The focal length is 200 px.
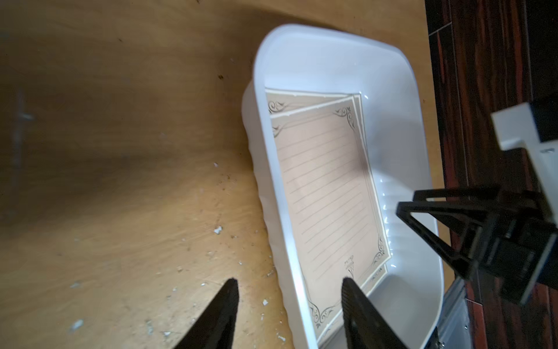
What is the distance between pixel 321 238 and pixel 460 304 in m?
0.53

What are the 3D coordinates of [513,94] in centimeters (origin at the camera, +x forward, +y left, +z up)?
(39.3, -45.9, 15.7)

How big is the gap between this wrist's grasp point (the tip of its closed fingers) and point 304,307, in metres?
0.06

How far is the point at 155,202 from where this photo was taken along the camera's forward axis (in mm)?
154

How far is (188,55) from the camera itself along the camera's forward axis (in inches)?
6.73

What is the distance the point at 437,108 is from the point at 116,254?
0.66 metres

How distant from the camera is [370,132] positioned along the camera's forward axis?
30.3 centimetres

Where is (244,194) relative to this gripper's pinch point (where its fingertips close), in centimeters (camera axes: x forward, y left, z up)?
(10.1, 4.1, 3.4)

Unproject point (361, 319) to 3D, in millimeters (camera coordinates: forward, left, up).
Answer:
(68, -27, -47)

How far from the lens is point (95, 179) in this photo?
13.6 cm

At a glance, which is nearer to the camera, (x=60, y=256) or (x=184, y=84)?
(x=60, y=256)

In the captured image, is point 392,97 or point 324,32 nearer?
point 324,32

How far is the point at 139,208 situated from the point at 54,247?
0.05 metres

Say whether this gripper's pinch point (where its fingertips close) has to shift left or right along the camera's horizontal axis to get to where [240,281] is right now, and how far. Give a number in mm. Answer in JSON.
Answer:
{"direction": "left", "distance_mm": 44}

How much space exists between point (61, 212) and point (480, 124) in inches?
26.58

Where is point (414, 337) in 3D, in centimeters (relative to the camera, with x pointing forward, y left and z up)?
(25.2, -16.7, -19.6)

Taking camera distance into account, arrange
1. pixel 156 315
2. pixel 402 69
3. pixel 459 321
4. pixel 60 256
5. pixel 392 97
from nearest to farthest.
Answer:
pixel 60 256
pixel 156 315
pixel 402 69
pixel 392 97
pixel 459 321

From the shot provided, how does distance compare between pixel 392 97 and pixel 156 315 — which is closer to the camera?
pixel 156 315

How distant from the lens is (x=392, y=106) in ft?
0.92

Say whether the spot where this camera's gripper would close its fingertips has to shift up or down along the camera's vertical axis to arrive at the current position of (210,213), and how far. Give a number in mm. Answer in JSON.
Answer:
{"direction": "up", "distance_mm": 19}

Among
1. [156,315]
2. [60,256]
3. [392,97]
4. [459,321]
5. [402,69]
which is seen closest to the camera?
[60,256]

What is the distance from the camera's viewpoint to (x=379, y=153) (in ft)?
1.00

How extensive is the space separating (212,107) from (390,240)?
12.63 inches

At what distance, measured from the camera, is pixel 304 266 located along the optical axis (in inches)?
9.00

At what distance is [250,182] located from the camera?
0.20m

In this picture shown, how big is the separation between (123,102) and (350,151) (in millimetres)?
256

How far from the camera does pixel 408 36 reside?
0.40 metres
